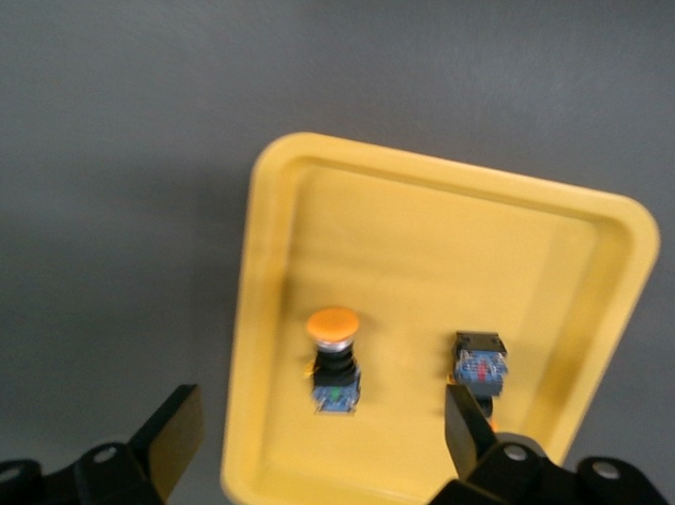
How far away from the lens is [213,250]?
329 mm

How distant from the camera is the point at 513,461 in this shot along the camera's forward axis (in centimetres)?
9.9

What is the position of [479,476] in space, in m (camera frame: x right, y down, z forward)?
(0.033, 0.051, 0.094)

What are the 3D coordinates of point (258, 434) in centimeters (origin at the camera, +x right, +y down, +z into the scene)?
(-7.1, 16.4, 37.2)

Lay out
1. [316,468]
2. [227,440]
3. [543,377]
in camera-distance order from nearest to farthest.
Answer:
1. [543,377]
2. [227,440]
3. [316,468]

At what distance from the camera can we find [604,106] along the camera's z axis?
0.264 metres

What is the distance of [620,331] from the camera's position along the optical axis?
10.98 inches

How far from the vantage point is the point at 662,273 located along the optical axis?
0.292 metres

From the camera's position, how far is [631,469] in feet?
0.306

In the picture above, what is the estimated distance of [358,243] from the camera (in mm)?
311

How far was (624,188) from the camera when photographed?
0.911ft

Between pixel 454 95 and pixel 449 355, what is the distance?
0.644 ft

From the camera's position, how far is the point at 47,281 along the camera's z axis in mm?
356

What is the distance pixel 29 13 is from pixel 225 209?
0.187 m

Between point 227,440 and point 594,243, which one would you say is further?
point 227,440

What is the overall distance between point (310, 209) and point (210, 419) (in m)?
0.224

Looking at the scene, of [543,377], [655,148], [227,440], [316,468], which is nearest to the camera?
[655,148]

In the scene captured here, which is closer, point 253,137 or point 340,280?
point 253,137

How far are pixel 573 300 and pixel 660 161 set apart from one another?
109 millimetres

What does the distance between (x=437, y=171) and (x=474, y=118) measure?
0.157 feet

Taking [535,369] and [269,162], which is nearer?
[269,162]

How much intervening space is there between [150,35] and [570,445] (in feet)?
1.497

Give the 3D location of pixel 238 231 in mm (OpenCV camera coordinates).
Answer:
(-76, -16, 321)
